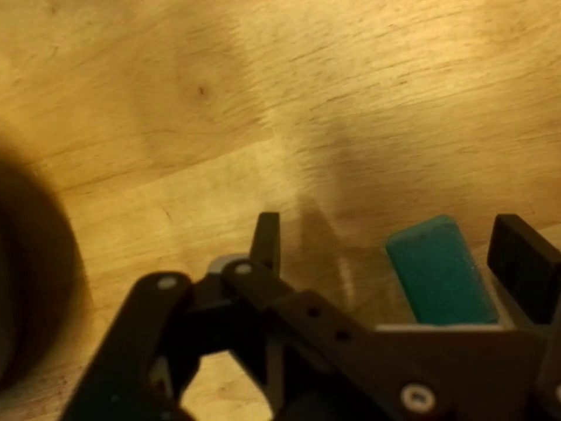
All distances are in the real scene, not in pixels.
est. distance the spot at pixel 549,65 to the spot at pixel 303,110:
10.6 cm
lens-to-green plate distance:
no green plate visible
pixel of the block:
443,275
distance from camera to the spot at pixel 328,290:
19.7 cm
